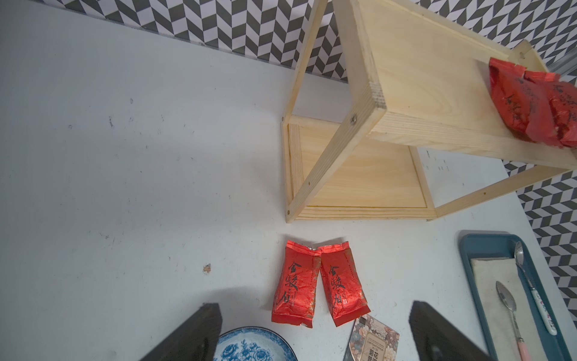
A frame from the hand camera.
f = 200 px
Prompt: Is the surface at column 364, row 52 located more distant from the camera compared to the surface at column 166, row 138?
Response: No

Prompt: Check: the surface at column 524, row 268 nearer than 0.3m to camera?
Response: No

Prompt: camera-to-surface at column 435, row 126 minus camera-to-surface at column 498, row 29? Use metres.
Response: -0.283m

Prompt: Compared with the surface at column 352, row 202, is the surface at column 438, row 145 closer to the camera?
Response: Yes

